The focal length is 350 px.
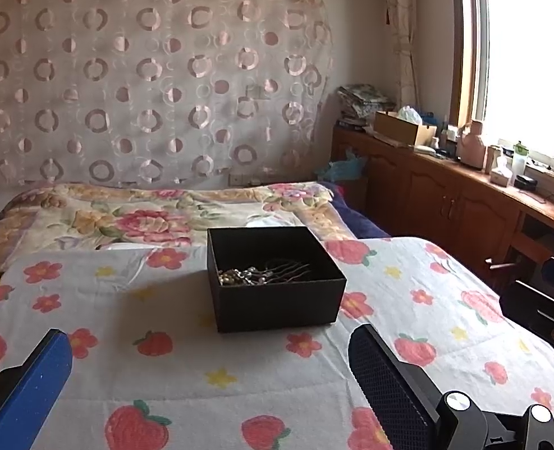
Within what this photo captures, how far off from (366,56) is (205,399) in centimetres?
258.4

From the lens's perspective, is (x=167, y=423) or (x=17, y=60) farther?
(x=17, y=60)

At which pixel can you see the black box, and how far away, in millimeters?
(279, 309), 331 millimeters

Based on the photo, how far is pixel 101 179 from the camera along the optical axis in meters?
1.965

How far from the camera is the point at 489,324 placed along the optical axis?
1.247 ft

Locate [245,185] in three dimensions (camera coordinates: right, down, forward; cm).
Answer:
(-21.5, -27.0, 234.3)

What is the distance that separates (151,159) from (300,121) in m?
1.015

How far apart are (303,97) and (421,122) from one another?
0.822 meters

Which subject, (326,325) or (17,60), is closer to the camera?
(326,325)

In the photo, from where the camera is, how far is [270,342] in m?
0.326

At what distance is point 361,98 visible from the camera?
221.1cm

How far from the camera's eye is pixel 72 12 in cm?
149.0

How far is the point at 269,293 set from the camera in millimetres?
319

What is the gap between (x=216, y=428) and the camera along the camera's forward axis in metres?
0.226

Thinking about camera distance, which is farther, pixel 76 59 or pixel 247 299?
pixel 76 59

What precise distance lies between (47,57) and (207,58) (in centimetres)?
99.2

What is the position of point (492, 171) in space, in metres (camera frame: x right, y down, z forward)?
(1.024, -0.248, 1.379)

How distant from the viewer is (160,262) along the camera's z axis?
43.2cm
